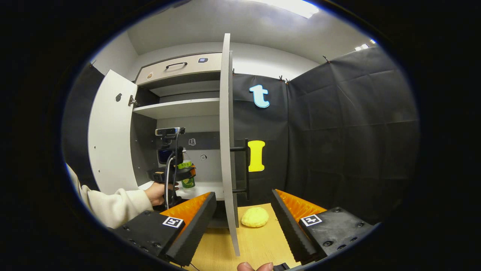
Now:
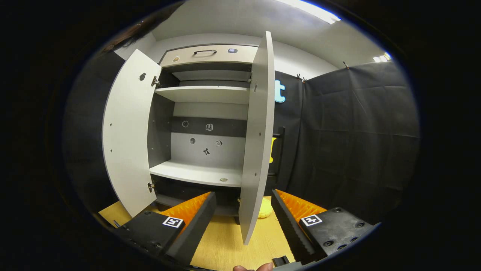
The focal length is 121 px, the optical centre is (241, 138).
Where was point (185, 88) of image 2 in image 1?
[161, 105]
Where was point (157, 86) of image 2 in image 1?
[134, 106]
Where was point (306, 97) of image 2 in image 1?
[290, 98]
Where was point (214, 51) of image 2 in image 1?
[184, 63]
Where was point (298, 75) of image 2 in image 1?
[280, 77]
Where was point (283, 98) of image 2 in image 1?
[267, 103]
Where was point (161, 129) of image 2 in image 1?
[146, 148]
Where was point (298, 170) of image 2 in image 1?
[292, 174]
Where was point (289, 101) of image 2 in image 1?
[274, 105]
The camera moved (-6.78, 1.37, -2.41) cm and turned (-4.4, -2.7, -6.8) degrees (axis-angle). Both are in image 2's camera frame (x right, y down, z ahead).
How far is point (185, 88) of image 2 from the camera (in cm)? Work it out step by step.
In image 1: (161, 105)
Lens distortion: too large to triangulate
Estimated depth: about 44.6 cm
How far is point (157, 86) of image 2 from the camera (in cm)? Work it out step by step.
In image 1: (134, 106)
Lens distortion: too large to triangulate
Estimated depth: about 44.3 cm
